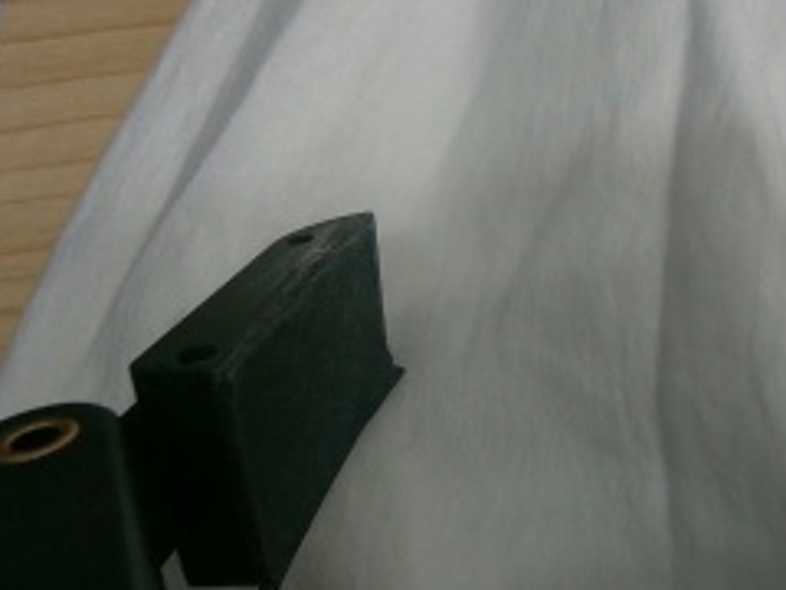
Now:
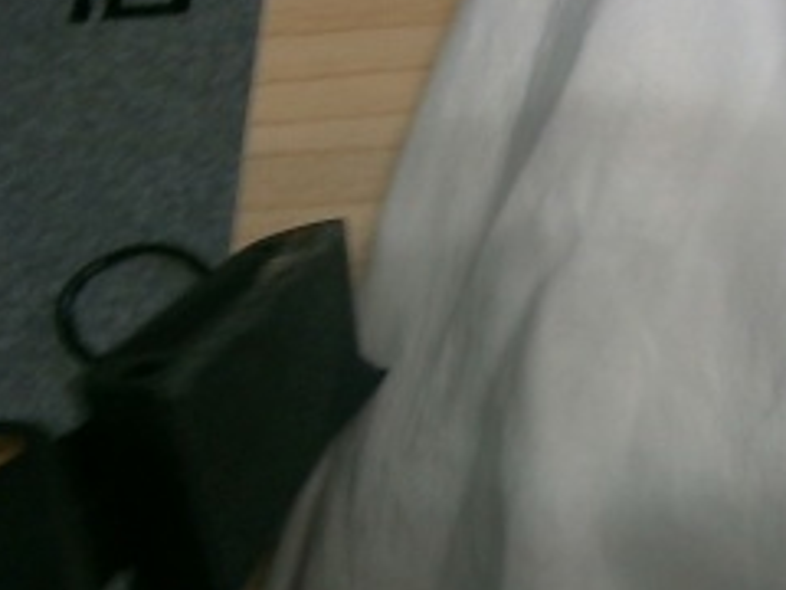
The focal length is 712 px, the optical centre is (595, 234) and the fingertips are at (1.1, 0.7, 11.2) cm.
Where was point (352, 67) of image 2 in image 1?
[66, 115]
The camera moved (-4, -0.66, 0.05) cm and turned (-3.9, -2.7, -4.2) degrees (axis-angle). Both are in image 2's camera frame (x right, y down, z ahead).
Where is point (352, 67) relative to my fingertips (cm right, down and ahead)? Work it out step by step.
Same point in image 1: (66, 115)
Lens distortion: small
With the camera's turn undone = (66, 115) rotated by (3.9, 2.7, 4.2) degrees = (120, 33)
Disparity in x = 120 − 352 = -232 px
Pixels from centre = 120 − 595 = -475 px
Depth = (focal length × move right − pixels from centre × move ahead) ÷ disparity = (712 × (-4) − (-475) × 0.05) ÷ (-232) = (-2848 − (-23.75)) ÷ (-232) = -2824.25 ÷ (-232) = 12.2 cm
Right of the camera = (x − centre x) × depth ÷ focal length = (352 − 595) × 12.2 ÷ 712 = -4.2 cm
Down from the camera = (y − centre y) × depth ÷ focal length = (67 − 234) × 12.2 ÷ 712 = -2.9 cm
From the fingertips = (right, down, depth) − fingertips = (-4.2, -2.9, 12.2) − (1.1, 0.7, 11.2) = (-5.3, -3.6, 1.0) cm
Between the fingers? no
